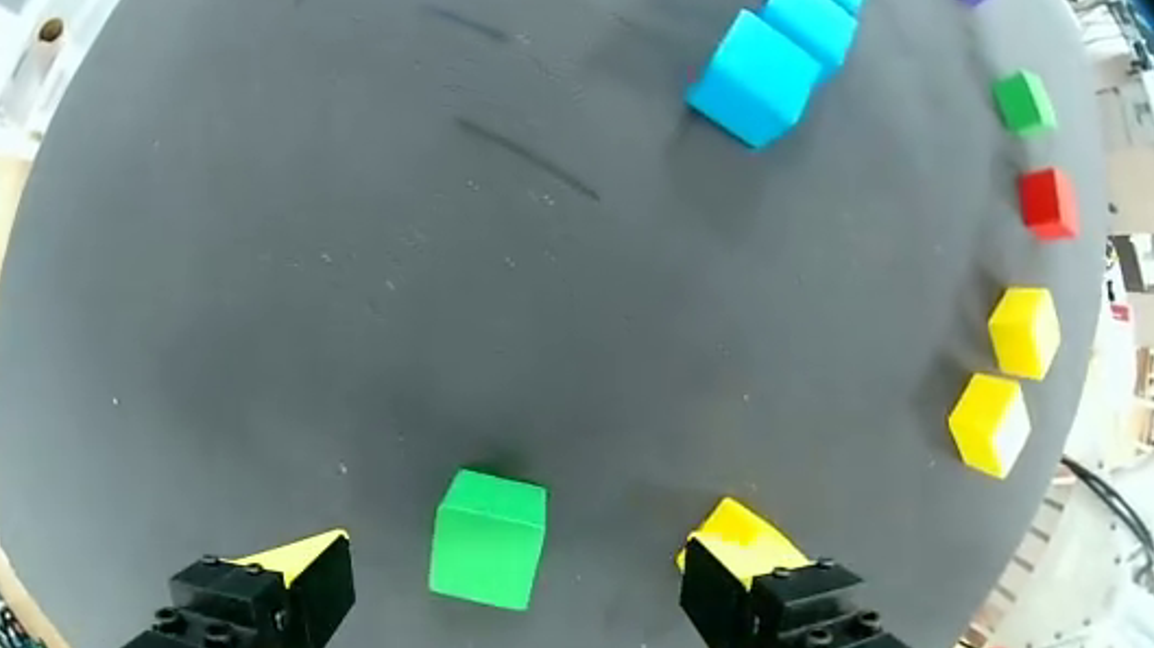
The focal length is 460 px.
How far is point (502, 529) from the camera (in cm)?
12.0
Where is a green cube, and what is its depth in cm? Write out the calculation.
Pixel: (489, 537)
Edge pixels: (434, 528), (541, 550)
Size in pixels = √((541 − 434)² + (550 − 528)²) = 109 px
Real size ≈ 3.0 cm
Depth = focal length × real size / size in pixels = 460 × 3.0 / 109 = 12.7 cm
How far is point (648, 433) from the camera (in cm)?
14.4
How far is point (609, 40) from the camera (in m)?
0.127
